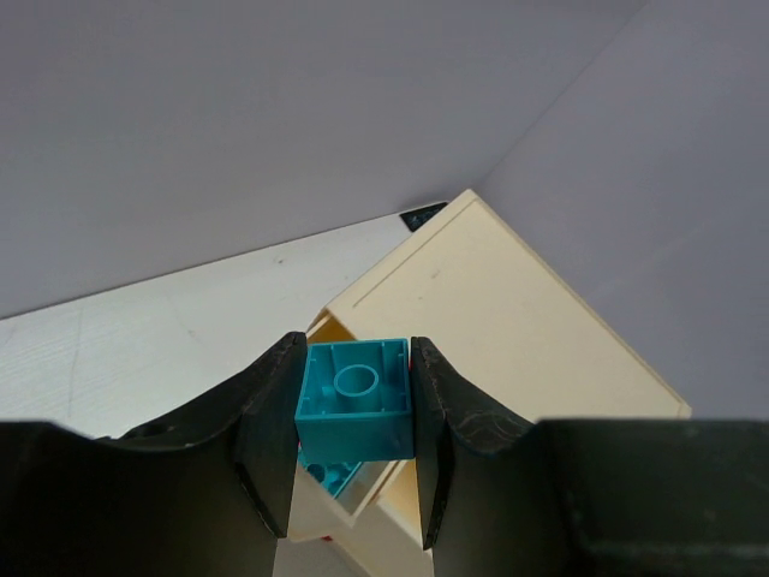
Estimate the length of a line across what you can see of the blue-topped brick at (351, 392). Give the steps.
True span: about 3.3 cm
Opposite edges: (349, 343), (356, 462)
Apparent span = sqrt((356 - 349)^2 + (462 - 343)^2) = 119 px
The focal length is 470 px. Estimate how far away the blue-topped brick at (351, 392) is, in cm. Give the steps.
Distance = focal length * true span / apparent span = 470 * 3.3 / 119 = 13.0 cm
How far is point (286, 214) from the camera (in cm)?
49.9
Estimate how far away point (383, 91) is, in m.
0.410
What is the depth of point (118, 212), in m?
0.353
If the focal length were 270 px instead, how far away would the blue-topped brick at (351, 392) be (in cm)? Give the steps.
Distance = focal length * true span / apparent span = 270 * 3.3 / 119 = 7.5 cm
